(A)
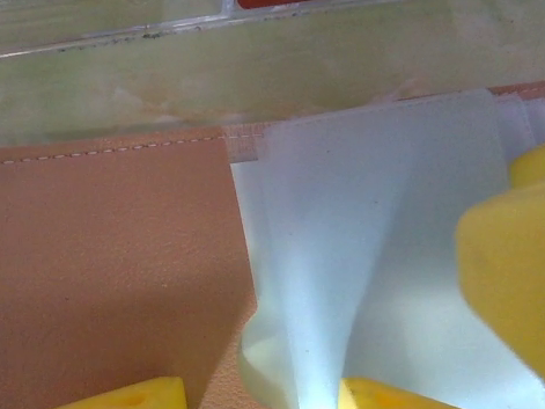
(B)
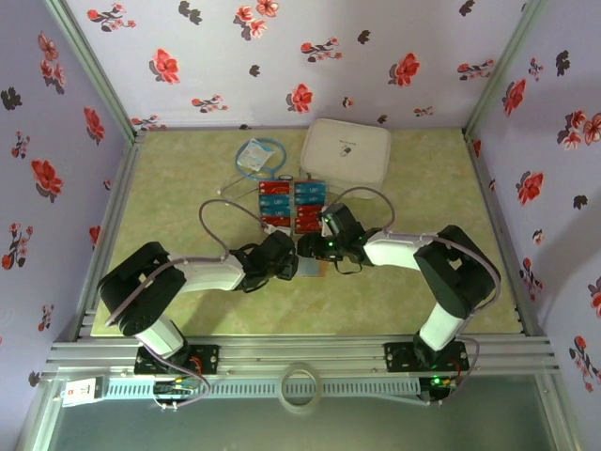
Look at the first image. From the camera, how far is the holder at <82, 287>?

Approximately 9.1cm

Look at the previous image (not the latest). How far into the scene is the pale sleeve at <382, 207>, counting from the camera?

Approximately 10.1cm

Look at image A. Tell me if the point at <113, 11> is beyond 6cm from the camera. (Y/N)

Y

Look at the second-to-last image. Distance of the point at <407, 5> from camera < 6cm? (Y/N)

N

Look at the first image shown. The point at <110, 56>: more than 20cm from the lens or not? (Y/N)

N

